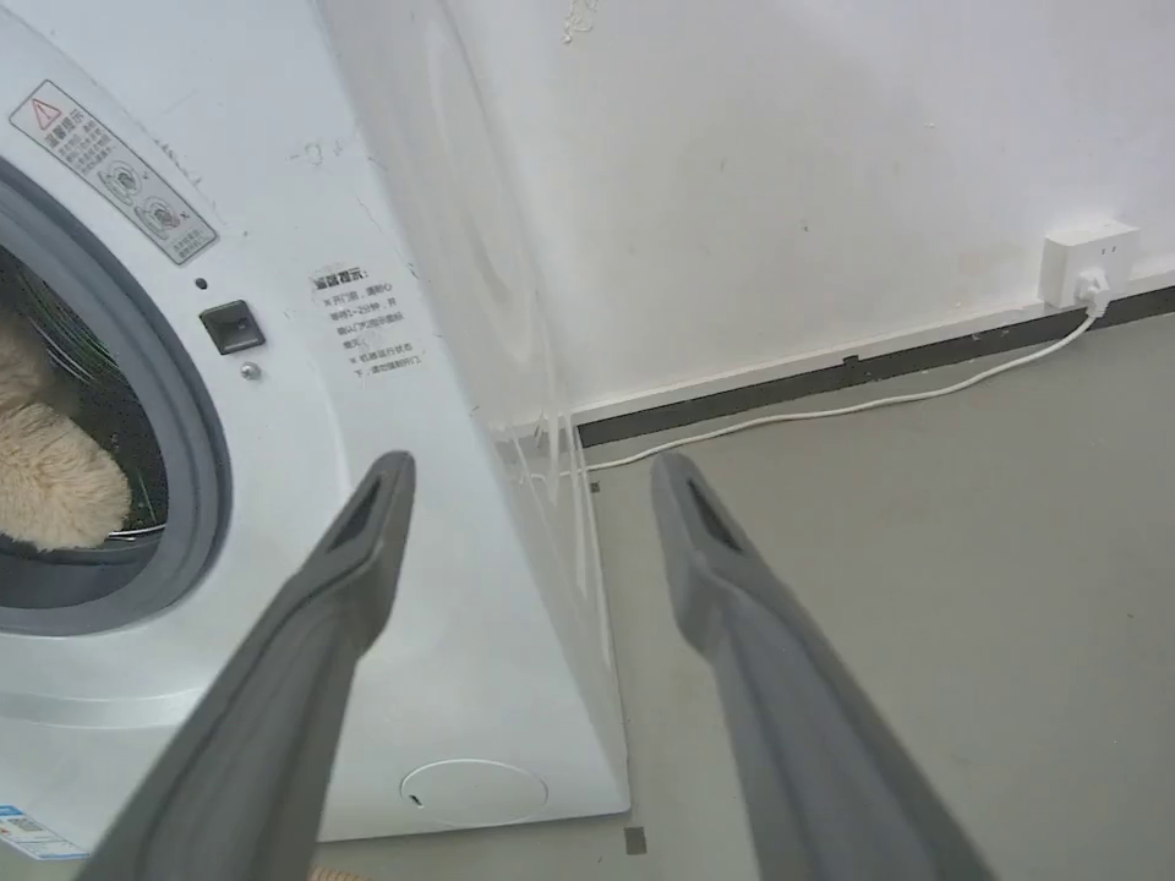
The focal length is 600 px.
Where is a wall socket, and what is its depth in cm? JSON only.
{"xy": [1083, 262], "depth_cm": 73.2}
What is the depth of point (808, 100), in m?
0.672
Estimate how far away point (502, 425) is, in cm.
31.0
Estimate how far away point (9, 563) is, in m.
0.432
